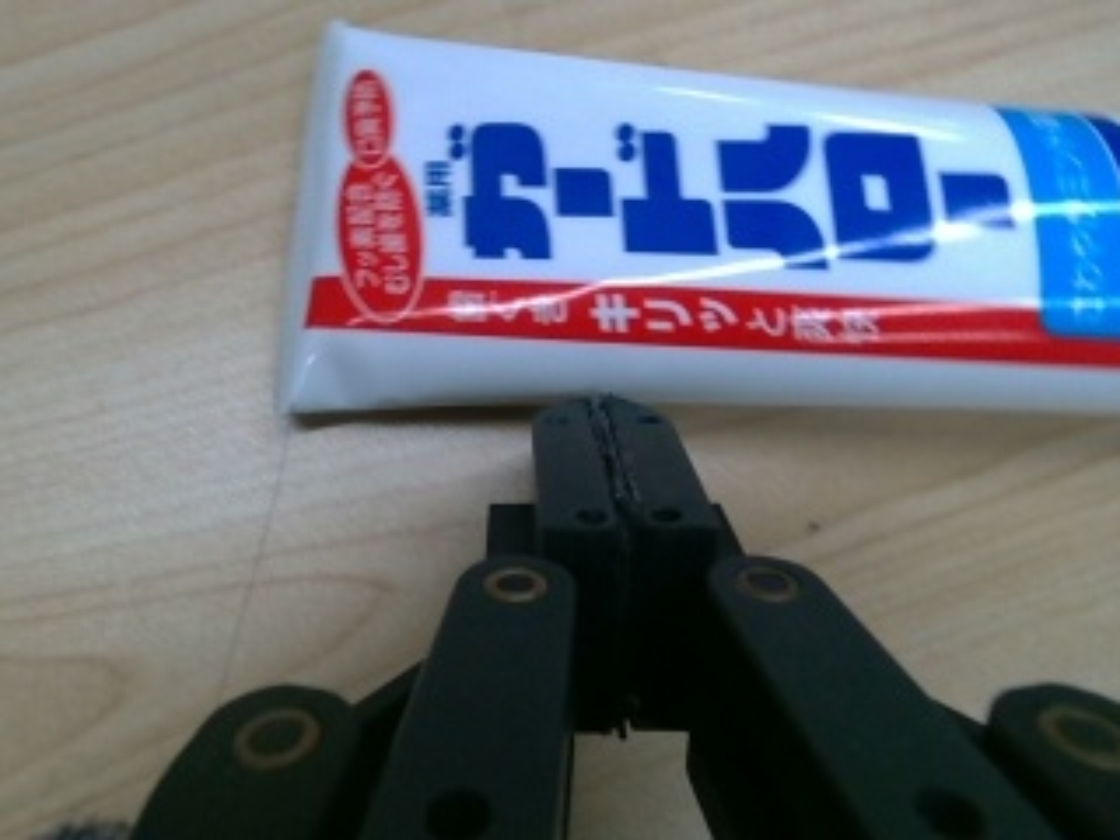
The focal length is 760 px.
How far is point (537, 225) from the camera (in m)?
0.111
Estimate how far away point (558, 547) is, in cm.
7.5
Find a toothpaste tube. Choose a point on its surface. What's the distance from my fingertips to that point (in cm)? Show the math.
Where the fingertips would meet: at (580, 470), depth ~ 11.4 cm
Toothpaste tube: at (656, 236), depth ~ 11.1 cm
Ahead = object depth - fingertip depth = 11.1 - 11.4 = -0.3 cm
Right of the fingertips ~ 1.1 cm
Down from the fingertips ~ -3.4 cm
Straight-line distance = sqrt(ahead**2 + right**2 + down**2) = sqrt((-0.3)**2 + 1.1**2 + (-3.4)**2) = 3.6 cm
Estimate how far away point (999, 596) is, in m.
0.120
